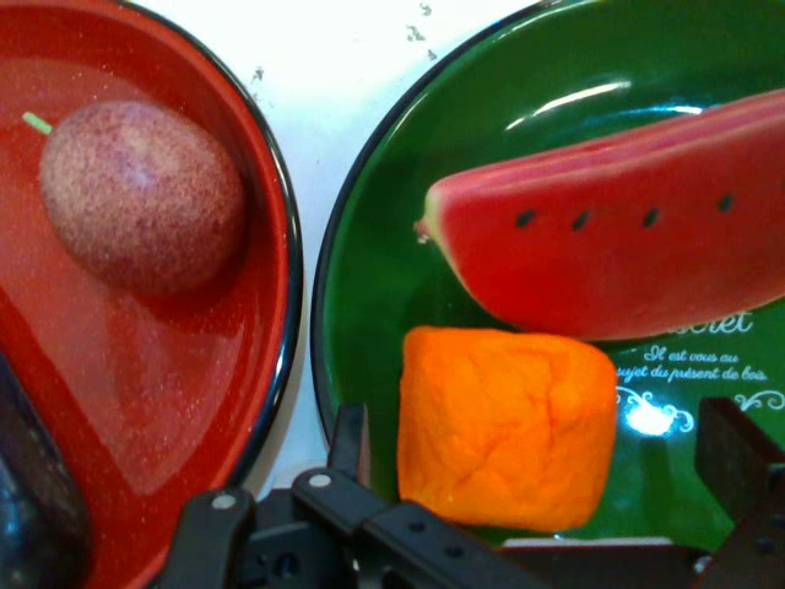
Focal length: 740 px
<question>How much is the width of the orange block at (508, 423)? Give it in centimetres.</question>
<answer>5.6</answer>
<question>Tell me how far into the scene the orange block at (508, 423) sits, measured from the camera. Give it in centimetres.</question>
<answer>18.4</answer>
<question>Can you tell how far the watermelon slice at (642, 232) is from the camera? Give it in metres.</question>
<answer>0.195</answer>
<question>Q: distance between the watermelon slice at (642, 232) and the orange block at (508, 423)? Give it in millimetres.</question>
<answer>61</answer>
